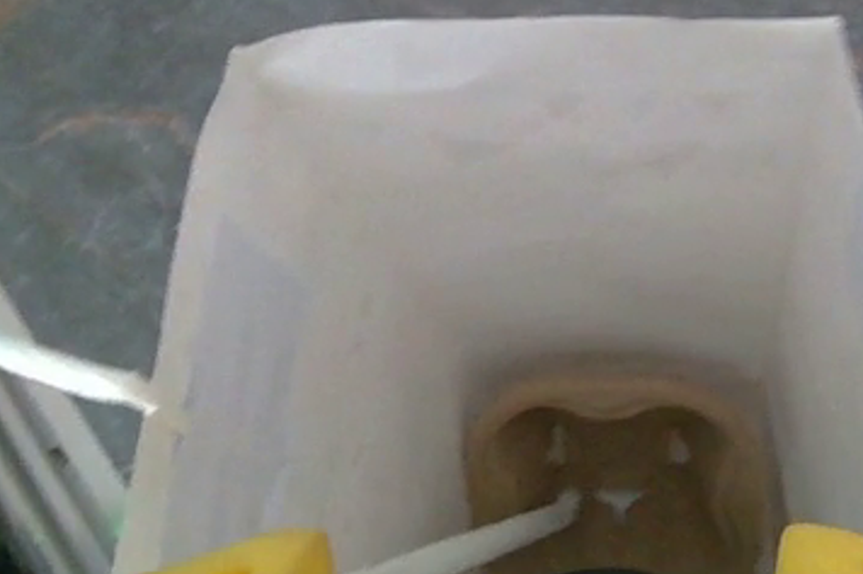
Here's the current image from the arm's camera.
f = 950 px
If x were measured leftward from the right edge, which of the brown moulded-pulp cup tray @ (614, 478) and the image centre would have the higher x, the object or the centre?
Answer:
the centre
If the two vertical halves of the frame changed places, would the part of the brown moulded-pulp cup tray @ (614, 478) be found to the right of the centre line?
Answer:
no
